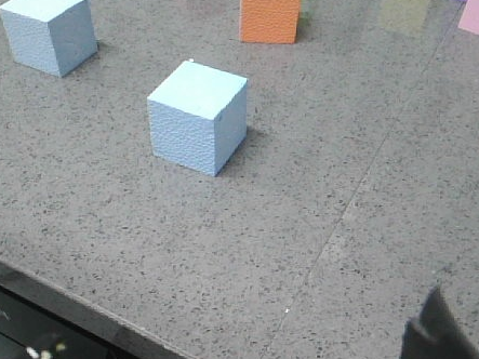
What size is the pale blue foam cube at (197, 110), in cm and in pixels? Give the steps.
Actual span: about 8.1 cm
Endpoints: (181, 163), (211, 68)
Span in pixels = sqrt((211 - 181)^2 + (163 - 68)^2) = 100 px
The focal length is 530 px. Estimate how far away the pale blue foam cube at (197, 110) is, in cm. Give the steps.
Distance from the camera = focal length * actual span / span in pixels = 530 * 8.1 / 100 = 42.9 cm
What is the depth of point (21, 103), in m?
0.503
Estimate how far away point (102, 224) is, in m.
0.405
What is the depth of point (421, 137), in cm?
47.9
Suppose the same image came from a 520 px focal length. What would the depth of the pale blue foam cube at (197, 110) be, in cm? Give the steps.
Distance from the camera = focal length * actual span / span in pixels = 520 * 8.1 / 100 = 42.1 cm
